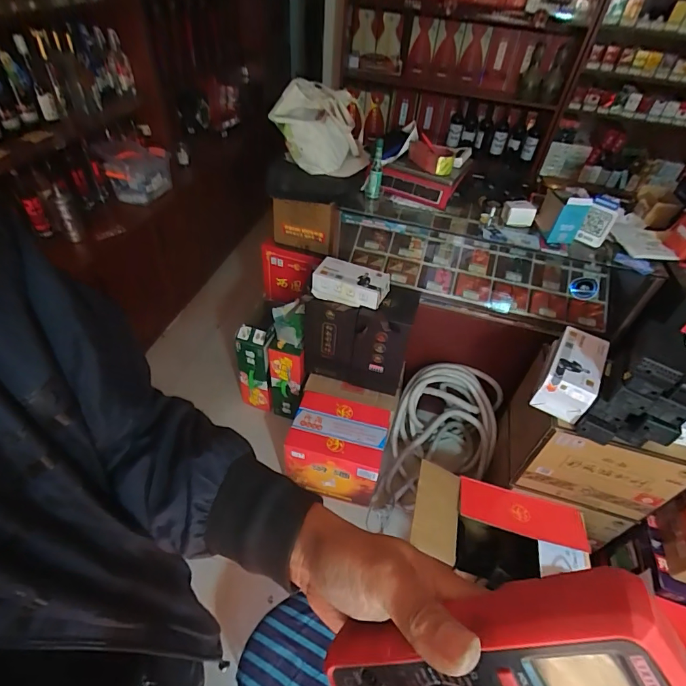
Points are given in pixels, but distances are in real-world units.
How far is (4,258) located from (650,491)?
56.06 inches

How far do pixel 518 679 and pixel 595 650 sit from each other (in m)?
0.040

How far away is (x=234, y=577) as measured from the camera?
4.158 feet

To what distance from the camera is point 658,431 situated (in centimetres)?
95.0

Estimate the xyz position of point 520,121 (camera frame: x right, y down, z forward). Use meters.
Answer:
(0.918, -1.145, 2.109)

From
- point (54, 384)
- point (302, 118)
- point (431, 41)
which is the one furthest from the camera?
point (431, 41)

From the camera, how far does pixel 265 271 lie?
5.204 feet

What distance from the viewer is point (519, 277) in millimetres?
1411

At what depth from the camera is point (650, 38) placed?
1.767m

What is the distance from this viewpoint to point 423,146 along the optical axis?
1.275 meters

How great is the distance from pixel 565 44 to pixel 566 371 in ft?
5.462

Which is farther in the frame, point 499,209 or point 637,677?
point 499,209

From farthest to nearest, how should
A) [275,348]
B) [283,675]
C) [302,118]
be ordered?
[275,348] > [302,118] > [283,675]

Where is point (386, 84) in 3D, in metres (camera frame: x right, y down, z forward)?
(0.217, -1.288, 2.031)

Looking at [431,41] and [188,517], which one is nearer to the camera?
[188,517]

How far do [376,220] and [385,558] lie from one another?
1155 millimetres

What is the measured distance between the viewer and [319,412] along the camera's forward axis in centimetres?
145.1

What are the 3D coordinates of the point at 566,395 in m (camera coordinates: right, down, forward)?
(0.552, 0.129, 1.008)

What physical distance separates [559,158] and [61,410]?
2554 millimetres

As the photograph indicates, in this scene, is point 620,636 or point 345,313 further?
point 345,313

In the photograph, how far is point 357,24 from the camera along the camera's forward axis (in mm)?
1774

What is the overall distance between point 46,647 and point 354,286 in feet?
3.753

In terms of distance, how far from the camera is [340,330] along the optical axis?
1.354 m
